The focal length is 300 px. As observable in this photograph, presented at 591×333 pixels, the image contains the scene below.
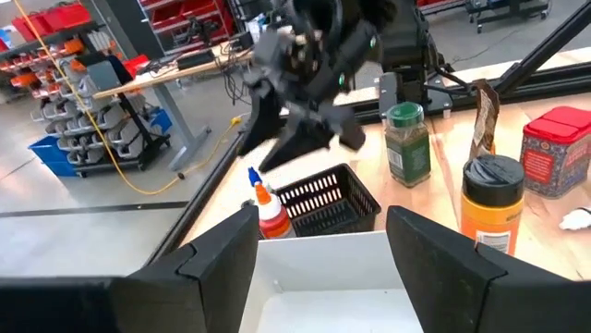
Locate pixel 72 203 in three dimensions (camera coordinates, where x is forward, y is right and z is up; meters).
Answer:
(2.607, -1.989, -0.307)

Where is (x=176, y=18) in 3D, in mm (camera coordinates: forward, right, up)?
(4169, -1704, 2109)

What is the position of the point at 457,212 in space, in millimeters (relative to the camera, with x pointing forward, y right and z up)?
(357, 192, -52)

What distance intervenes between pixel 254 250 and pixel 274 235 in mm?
233

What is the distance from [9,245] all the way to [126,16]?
3562mm

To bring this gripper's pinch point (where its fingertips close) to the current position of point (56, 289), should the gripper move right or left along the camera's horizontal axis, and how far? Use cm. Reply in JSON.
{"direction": "left", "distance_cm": 3.8}

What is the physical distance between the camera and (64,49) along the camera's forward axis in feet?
7.223

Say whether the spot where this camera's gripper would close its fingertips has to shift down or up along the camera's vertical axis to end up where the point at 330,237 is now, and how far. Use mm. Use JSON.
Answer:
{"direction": "down", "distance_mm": 44}

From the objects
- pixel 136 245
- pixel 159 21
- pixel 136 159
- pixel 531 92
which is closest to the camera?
pixel 531 92

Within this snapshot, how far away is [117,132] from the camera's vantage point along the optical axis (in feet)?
8.493

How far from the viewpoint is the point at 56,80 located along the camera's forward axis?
2341 mm

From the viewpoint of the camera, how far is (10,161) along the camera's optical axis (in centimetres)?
384.0

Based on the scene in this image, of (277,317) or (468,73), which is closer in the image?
(277,317)

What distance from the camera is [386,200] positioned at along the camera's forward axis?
16.03 inches

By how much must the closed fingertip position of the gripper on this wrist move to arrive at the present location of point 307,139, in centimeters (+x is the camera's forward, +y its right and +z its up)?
(22.0, 0.1, 5.2)

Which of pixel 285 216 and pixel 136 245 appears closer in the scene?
pixel 285 216

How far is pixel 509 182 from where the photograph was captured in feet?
0.746

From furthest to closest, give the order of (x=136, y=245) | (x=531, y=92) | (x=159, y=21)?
(x=159, y=21) → (x=136, y=245) → (x=531, y=92)

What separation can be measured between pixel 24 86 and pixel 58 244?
4.909ft

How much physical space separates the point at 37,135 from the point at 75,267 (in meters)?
3.449

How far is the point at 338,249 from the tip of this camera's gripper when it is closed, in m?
0.183

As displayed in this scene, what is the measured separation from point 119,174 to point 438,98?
302.3cm

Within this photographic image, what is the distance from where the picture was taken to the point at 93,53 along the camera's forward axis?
2.189 metres

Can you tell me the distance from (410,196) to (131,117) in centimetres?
290.2

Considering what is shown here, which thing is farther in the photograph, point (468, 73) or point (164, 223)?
point (164, 223)

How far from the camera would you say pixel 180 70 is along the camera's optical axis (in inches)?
79.58

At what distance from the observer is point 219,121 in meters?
3.239
